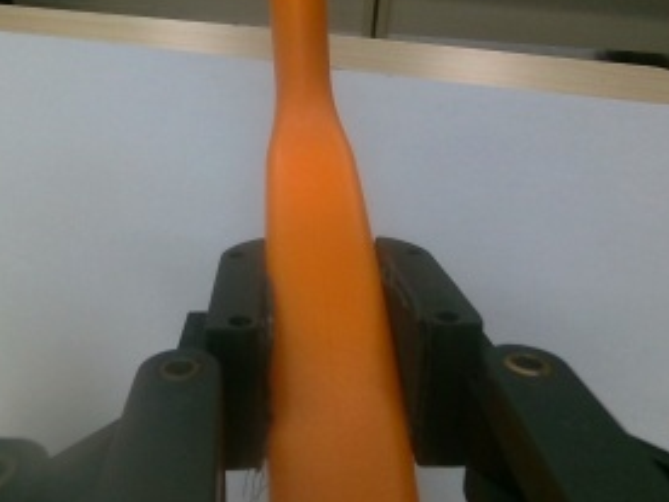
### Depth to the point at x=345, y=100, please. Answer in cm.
Approximately 31.5 cm

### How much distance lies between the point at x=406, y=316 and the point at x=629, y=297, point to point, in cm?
Approximately 16.4 cm

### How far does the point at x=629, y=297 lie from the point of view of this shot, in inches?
Approximately 8.5 in

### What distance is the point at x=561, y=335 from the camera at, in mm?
Approximately 199 mm

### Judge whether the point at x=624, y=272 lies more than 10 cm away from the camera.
Yes

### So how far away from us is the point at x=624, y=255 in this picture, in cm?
Approximately 23.2 cm

